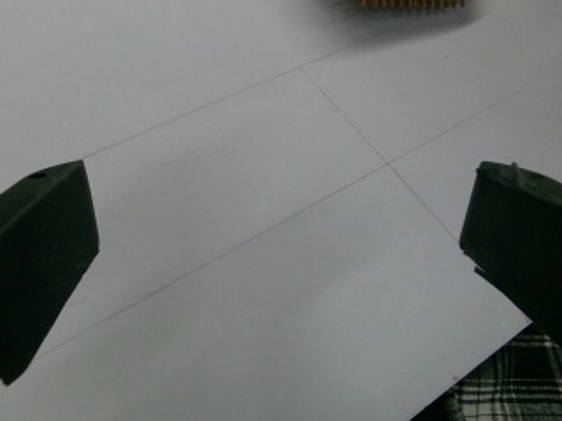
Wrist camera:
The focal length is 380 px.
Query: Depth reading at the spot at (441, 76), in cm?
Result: 27.1
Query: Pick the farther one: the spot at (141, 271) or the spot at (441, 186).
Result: spot at (441, 186)
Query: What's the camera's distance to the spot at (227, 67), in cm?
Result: 25.8
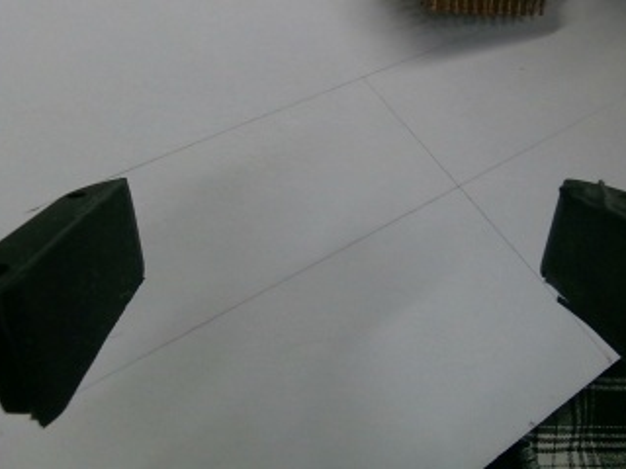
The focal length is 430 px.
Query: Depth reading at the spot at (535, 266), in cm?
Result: 20.8
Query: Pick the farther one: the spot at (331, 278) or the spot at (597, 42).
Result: spot at (597, 42)
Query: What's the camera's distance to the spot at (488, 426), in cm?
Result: 17.3
